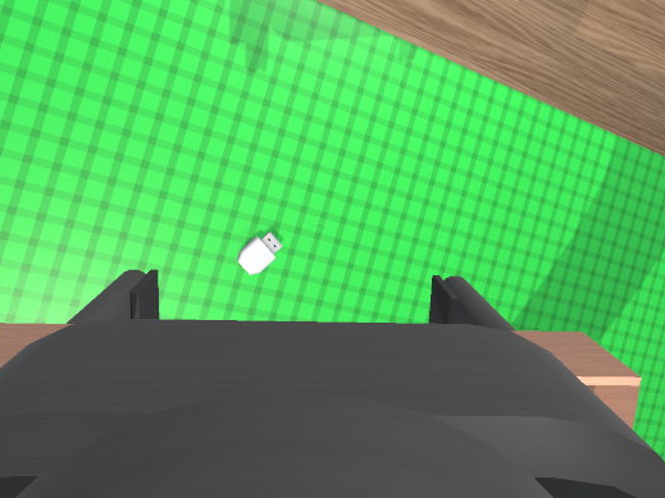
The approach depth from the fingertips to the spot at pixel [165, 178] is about 18 cm.
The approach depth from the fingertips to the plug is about 18 cm.
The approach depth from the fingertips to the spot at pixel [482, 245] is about 24 cm.
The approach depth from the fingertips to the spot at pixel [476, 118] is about 25 cm.
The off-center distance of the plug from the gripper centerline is 3 cm left.
